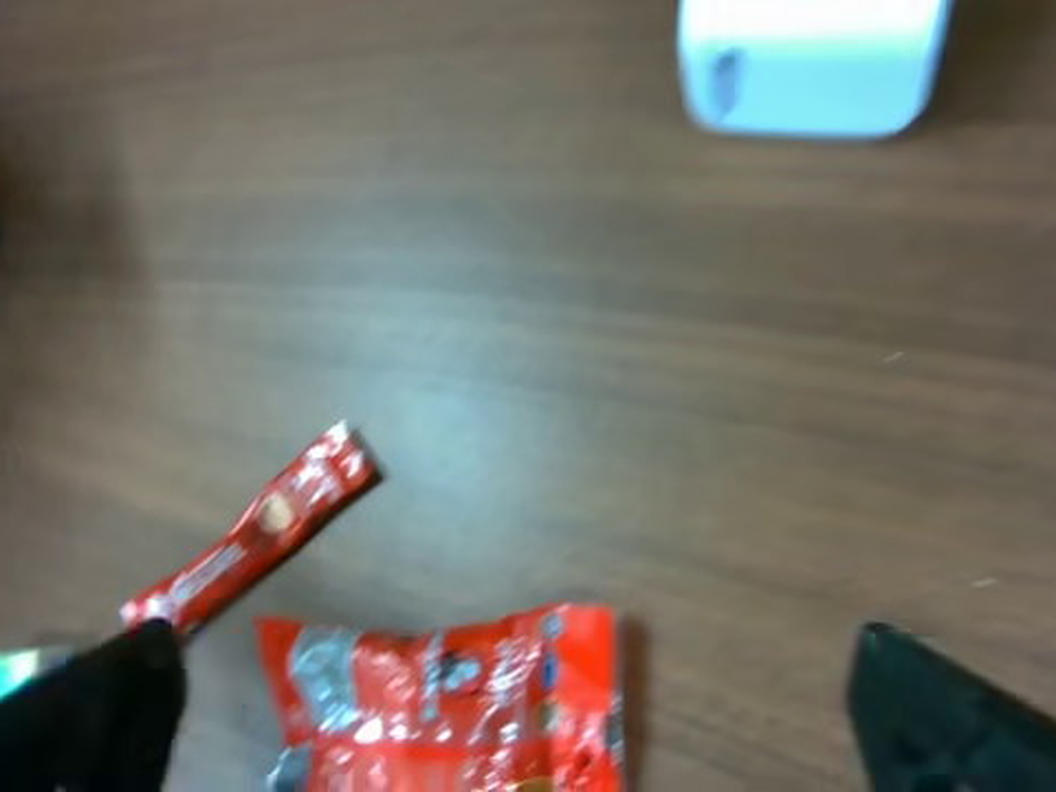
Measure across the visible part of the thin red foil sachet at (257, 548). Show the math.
Physical size ≈ 2.9 cm
Edges: (235, 523), (274, 568)
Size in pixels = √((274 - 235)² + (568 - 523)²) = 60 px
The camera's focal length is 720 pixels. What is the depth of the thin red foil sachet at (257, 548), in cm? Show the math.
Depth = focal length · physical size / size in pixels = 720 · 2.9 / 60 = 34.8 cm
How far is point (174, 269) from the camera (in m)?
0.43
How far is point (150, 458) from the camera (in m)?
0.40
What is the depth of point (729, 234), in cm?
30.3
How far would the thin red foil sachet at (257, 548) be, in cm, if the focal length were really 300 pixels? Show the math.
Depth = focal length · physical size / size in pixels = 300 · 2.9 / 60 = 14.5 cm
